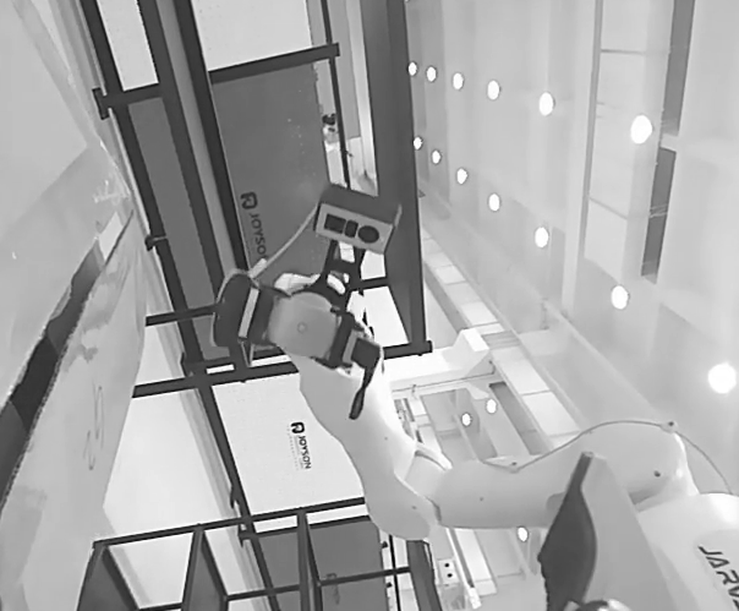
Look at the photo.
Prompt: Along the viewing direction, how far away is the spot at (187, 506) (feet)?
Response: Roughly 9.2 feet.

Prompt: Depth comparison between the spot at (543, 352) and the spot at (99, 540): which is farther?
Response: Farther: the spot at (543, 352)

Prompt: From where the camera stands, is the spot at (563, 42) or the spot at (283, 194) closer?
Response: Going with the spot at (283, 194).

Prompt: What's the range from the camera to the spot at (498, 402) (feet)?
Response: The depth is 20.0 feet.

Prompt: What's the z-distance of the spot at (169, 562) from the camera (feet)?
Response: Approximately 7.6 feet.

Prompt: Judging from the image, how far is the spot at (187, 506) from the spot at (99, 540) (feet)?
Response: Around 3.7 feet.

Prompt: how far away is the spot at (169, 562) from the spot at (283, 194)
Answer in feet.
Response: It's about 6.2 feet.

